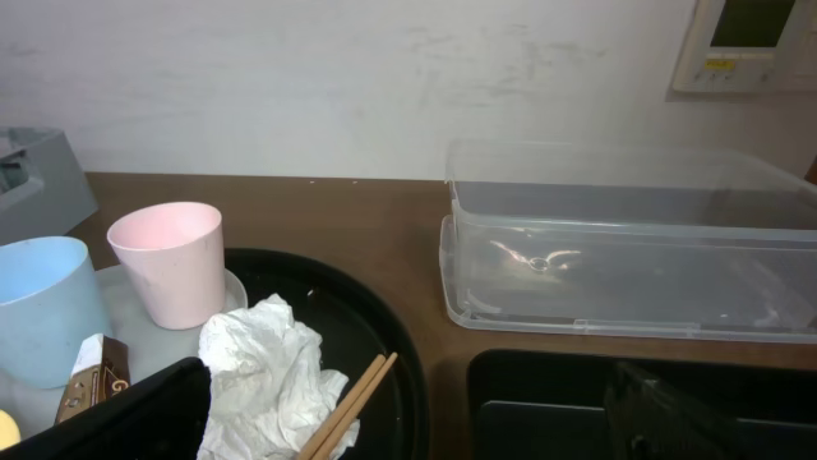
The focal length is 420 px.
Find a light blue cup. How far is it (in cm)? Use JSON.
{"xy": [52, 307], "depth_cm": 25.1}
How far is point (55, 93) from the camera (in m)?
0.58
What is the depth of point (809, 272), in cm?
30.6
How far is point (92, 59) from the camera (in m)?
0.56
